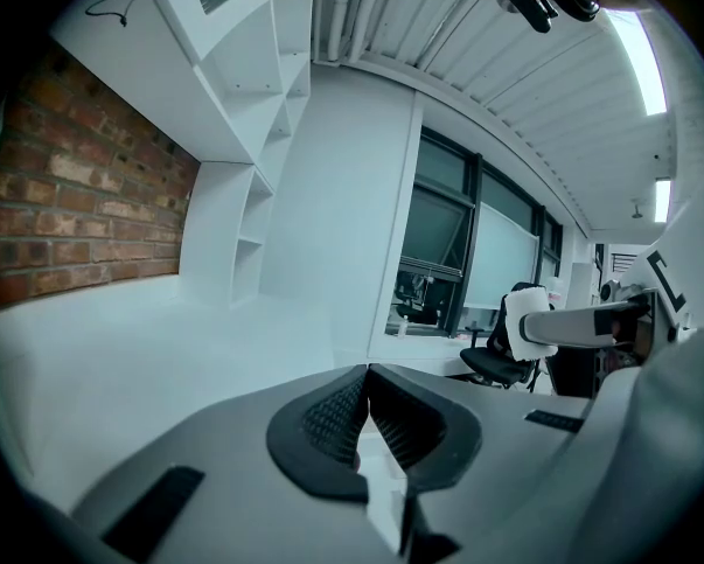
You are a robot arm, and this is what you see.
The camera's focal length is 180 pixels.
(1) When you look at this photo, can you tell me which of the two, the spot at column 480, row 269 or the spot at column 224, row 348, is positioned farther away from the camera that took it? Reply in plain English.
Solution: The spot at column 480, row 269 is the more distant one.
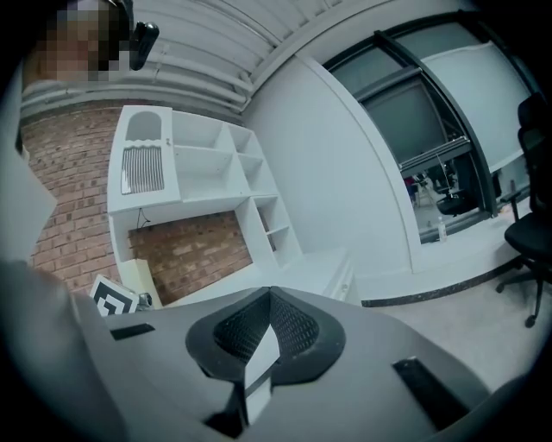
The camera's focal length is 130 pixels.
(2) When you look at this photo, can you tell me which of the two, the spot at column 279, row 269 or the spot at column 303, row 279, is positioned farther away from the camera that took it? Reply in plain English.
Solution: The spot at column 279, row 269 is the more distant one.
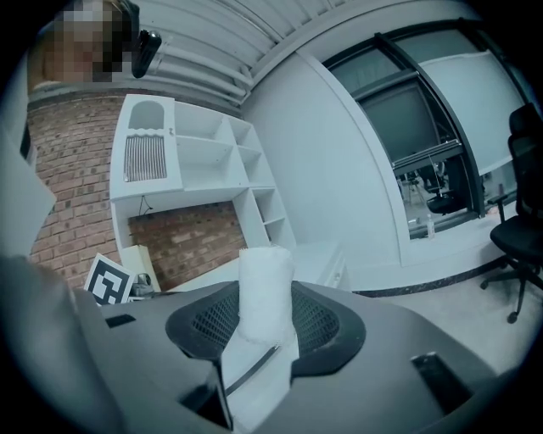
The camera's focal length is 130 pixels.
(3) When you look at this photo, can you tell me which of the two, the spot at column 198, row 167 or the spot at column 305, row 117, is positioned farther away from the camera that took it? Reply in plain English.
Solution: The spot at column 305, row 117 is the more distant one.
